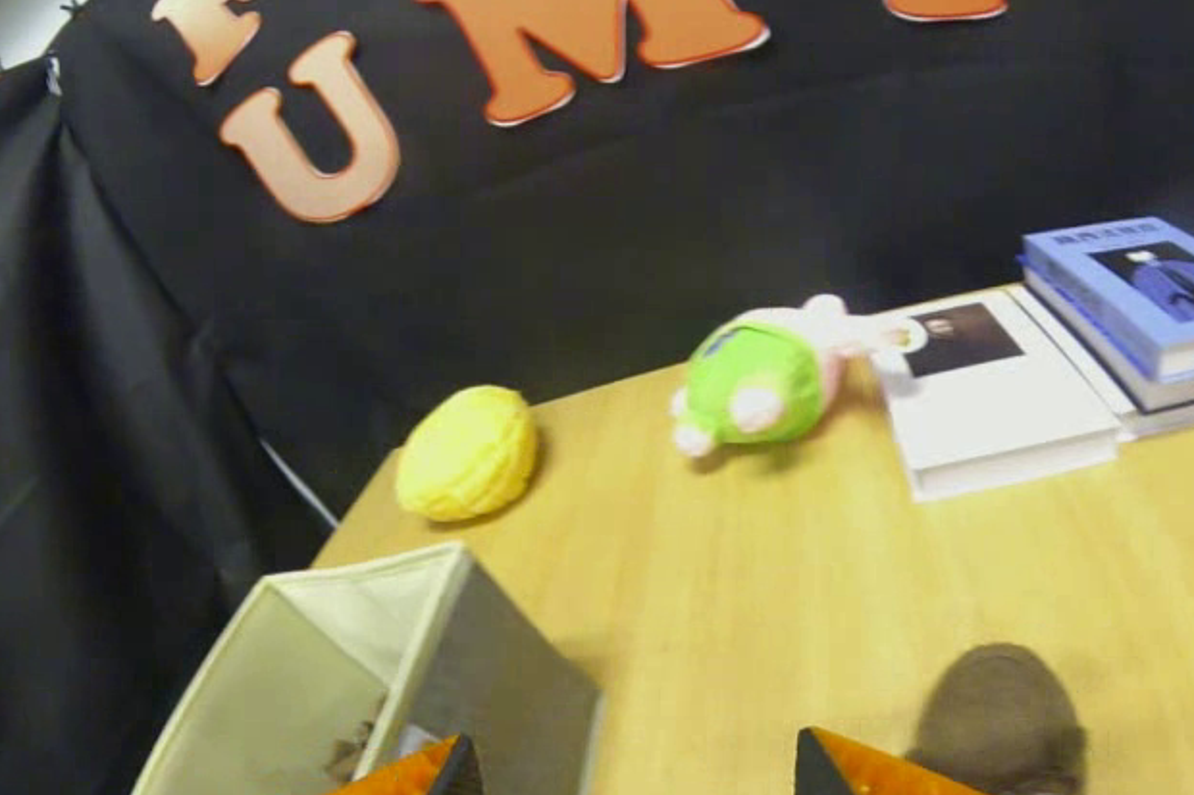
If the white book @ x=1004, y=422 drifted to the left in the image and the yellow toy didn't move, would the two get closer horizontally? Format: JSON
Answer: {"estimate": "yes"}
If a caption for this image read 'the yellow toy is on the left, the brown fuzzy shoe is on the right', would the caption contain an error? Format: JSON
Answer: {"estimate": "no"}
If a depth map placed the white book at the distance where the yellow toy really is, would the mapped distance for the white book be too high or too low? Format: JSON
Answer: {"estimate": "too high"}
Going by the picture, should the brown fuzzy shoe be shifted left or right to make it less off-centre? Format: JSON
Answer: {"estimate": "left"}
If you scatter-plot the objects' pixel coordinates on matplotlib's default y-up axes without inverting them, which of the yellow toy or the brown fuzzy shoe is plotted higher? Format: JSON
Answer: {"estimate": "the brown fuzzy shoe"}
Moving at the same steady speed straight from the camera, which could the gripper reach first, the yellow toy or the brown fuzzy shoe? Format: JSON
Answer: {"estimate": "the brown fuzzy shoe"}
